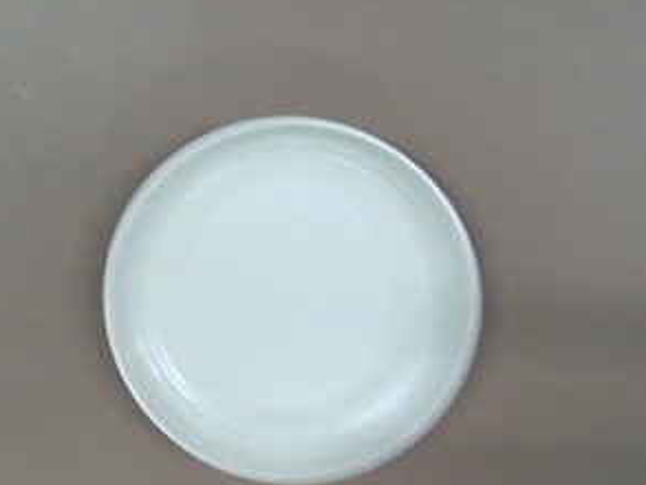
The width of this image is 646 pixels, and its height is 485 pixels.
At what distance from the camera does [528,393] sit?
48.5cm

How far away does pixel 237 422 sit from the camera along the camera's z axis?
1.569 ft

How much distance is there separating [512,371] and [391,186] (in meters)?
0.128

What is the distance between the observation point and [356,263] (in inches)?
18.41

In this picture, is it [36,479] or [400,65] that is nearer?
[400,65]

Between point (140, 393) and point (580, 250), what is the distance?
0.836 feet

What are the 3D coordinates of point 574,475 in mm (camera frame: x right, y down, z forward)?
(149, 137, 492)

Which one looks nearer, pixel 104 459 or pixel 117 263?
pixel 117 263

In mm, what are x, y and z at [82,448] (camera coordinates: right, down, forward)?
(-142, 121, 490)

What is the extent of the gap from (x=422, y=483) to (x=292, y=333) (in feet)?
0.395

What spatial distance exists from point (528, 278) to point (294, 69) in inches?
6.67

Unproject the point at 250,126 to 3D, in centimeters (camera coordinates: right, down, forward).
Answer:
(-3.6, -5.7, 43.7)

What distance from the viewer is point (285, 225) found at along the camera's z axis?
464mm

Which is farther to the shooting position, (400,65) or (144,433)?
(144,433)

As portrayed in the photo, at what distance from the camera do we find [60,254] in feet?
1.547

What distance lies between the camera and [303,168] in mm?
458

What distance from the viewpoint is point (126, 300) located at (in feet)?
1.513

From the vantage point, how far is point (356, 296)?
471 mm

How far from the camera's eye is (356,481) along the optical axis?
49.3cm

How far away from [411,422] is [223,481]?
0.118 m

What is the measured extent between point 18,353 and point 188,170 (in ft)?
0.485
